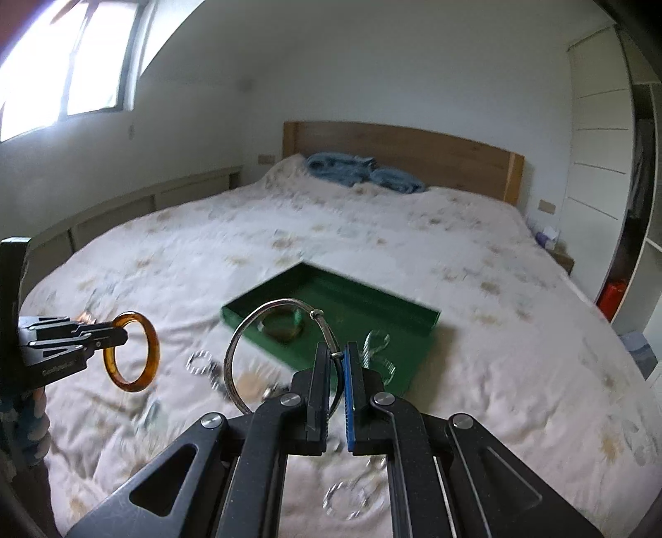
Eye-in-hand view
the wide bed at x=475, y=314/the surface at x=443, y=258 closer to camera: The wide bed at x=475, y=314.
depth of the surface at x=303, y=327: 16 inches.
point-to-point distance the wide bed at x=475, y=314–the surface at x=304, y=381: 18 inches.
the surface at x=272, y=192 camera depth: 54 inches.
